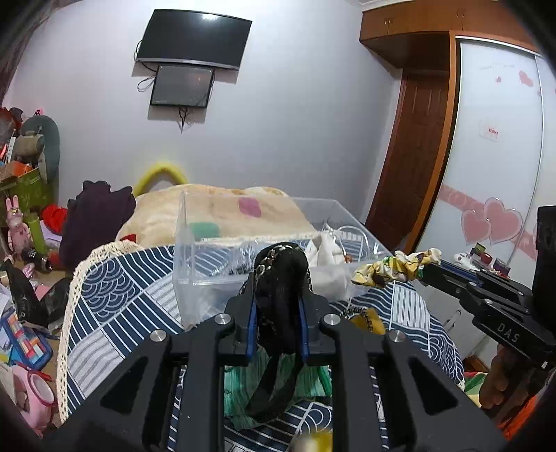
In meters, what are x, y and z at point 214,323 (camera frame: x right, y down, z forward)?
(-0.025, 0.039, 0.075)

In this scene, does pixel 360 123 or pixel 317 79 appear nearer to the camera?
pixel 317 79

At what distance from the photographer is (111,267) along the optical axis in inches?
8.25

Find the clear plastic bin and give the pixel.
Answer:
(194, 267)

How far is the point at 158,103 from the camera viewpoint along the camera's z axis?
104.4 cm

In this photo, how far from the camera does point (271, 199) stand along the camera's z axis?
324mm

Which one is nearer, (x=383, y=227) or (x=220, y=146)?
(x=220, y=146)

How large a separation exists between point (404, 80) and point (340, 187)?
1543 mm

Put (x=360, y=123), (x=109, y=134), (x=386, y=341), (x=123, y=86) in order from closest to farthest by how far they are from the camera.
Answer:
1. (x=386, y=341)
2. (x=123, y=86)
3. (x=109, y=134)
4. (x=360, y=123)

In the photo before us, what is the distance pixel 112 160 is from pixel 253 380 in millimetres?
1601

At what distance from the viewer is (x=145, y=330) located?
6.64 inches

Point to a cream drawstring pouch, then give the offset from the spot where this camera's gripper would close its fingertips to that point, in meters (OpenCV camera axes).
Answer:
(324, 250), offset (0.063, 0.000, 0.154)

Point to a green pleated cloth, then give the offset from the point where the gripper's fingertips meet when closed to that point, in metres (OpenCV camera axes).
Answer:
(239, 382), offset (-0.032, 0.096, 0.009)

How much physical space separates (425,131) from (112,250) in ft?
7.822

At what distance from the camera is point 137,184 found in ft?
4.196

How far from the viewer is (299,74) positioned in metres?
1.397

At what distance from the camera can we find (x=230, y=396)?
13.0cm

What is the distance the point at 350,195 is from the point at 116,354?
235.2 centimetres

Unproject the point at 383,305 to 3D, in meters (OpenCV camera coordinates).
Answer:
(0.153, 0.118, 0.270)

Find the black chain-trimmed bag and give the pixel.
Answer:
(280, 277)

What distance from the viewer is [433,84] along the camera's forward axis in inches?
54.55
